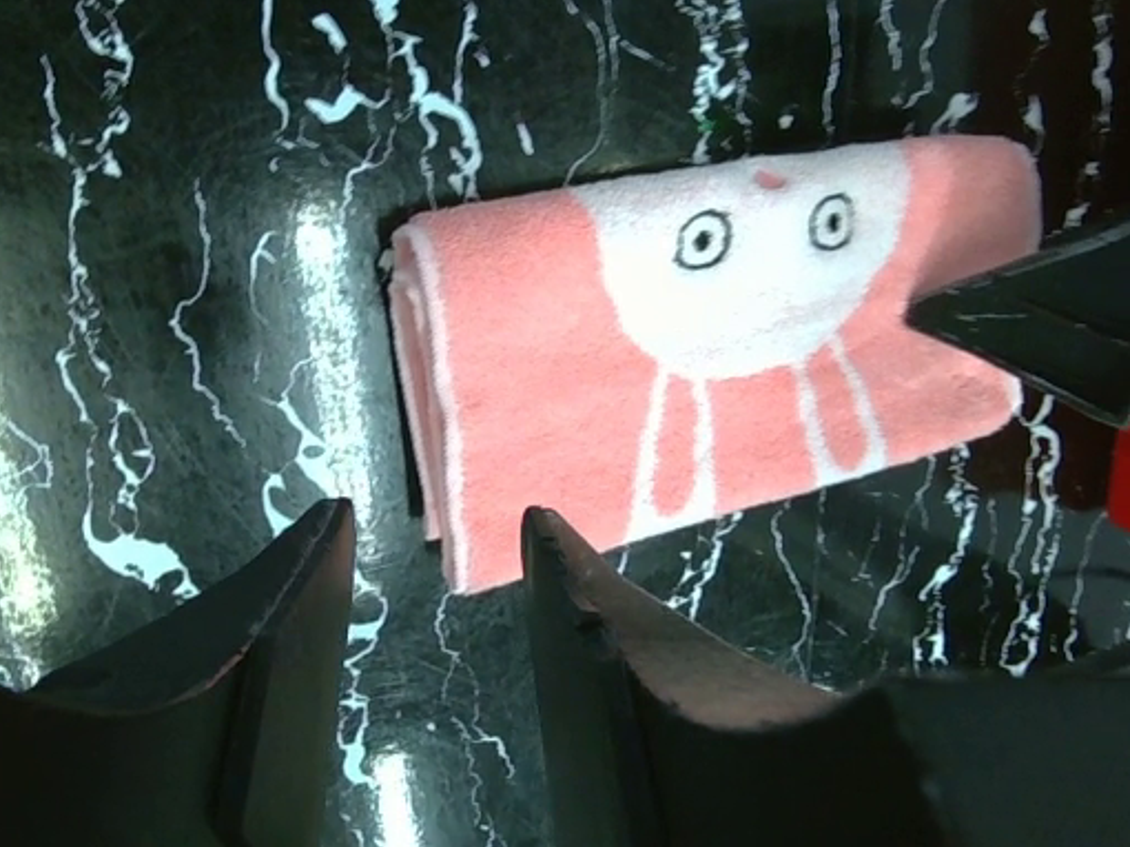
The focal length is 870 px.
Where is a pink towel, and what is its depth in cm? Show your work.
Position in the image: (654, 353)
Edges: (700, 170), (756, 502)
Span in the image = sqrt((756 - 700)^2 + (502 - 170)^2) = 337 px
Physical span ≈ 12.2 cm
Distance = focal length * physical span / span in the image = 870 * 12.2 / 337 = 31.5 cm
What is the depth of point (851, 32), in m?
0.31
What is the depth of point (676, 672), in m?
0.08
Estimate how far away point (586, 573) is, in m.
0.11
